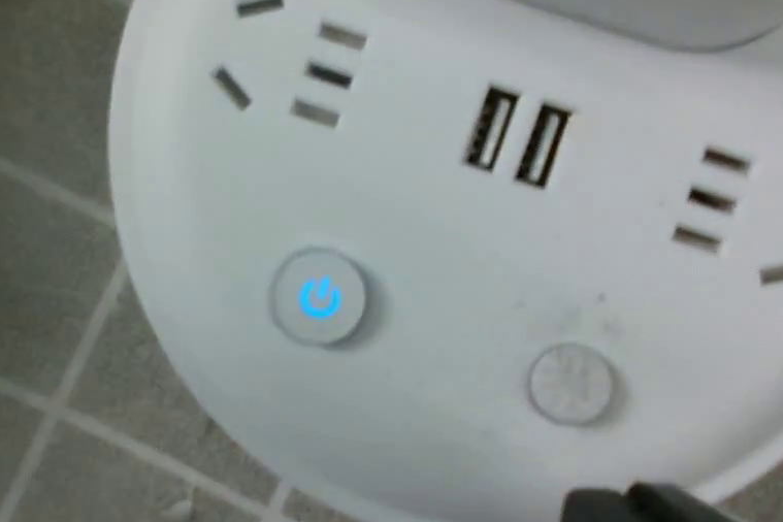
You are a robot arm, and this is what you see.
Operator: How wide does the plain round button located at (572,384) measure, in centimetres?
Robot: 1.5 cm
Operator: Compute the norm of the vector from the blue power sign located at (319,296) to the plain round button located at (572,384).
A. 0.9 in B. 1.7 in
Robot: B
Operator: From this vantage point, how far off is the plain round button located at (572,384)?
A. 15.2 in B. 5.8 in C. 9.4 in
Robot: B
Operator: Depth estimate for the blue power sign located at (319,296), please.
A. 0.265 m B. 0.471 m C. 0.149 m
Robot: C
